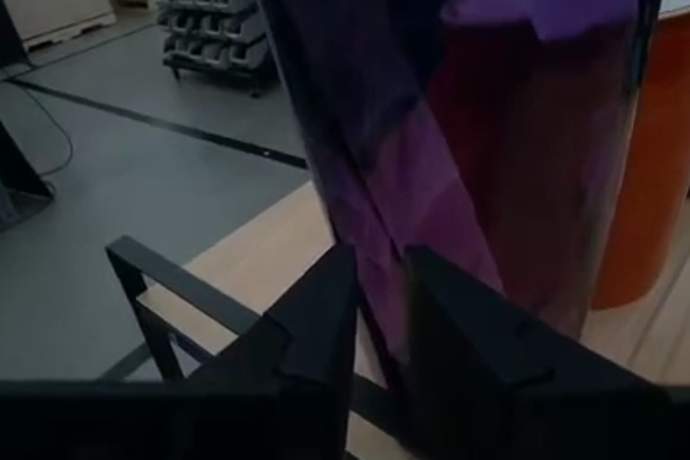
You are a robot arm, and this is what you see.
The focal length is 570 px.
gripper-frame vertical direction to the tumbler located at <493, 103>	up
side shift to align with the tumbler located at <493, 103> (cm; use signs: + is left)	-1.9
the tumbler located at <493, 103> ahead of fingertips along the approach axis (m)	0.008
